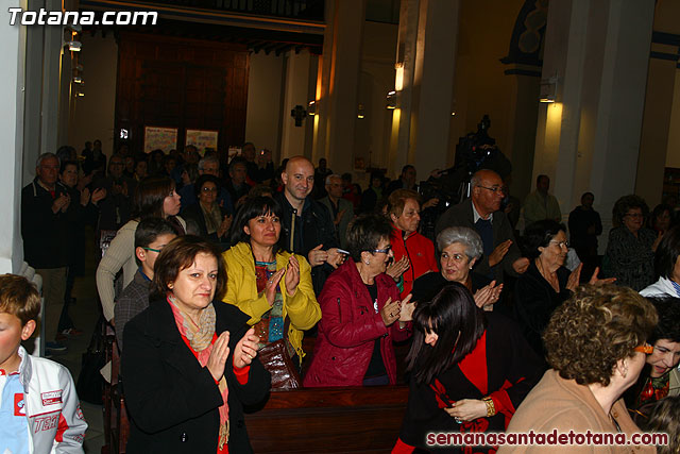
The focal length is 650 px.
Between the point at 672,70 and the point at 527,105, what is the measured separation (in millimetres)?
5616

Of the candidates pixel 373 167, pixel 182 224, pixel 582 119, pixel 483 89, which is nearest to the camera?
pixel 182 224

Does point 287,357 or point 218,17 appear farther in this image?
point 218,17

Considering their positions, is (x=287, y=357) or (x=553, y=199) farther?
(x=553, y=199)

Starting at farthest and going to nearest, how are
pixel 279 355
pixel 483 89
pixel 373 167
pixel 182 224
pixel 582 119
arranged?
pixel 373 167
pixel 483 89
pixel 582 119
pixel 182 224
pixel 279 355

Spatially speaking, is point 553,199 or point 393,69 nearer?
point 553,199

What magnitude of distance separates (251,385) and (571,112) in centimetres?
899

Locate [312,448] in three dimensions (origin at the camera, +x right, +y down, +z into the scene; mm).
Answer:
(-156, 1270, 3721)

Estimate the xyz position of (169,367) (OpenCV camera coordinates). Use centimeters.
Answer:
(-70, 58, 267)

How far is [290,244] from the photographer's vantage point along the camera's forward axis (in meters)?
5.38

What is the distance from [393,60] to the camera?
82.5ft

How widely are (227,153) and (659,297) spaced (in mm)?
23290

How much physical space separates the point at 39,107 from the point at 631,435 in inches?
288

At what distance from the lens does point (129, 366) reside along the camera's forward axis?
2635 mm

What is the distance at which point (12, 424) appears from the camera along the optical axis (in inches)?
105

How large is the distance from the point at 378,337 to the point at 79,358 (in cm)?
389

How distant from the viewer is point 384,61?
25141mm

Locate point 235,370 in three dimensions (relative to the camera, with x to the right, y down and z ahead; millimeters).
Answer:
(-454, 622, 2809)

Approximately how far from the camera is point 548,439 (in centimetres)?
210

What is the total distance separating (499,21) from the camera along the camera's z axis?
20688 millimetres

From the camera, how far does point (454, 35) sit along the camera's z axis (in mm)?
12703

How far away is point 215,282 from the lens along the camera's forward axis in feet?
9.49

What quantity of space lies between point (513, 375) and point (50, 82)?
377 inches
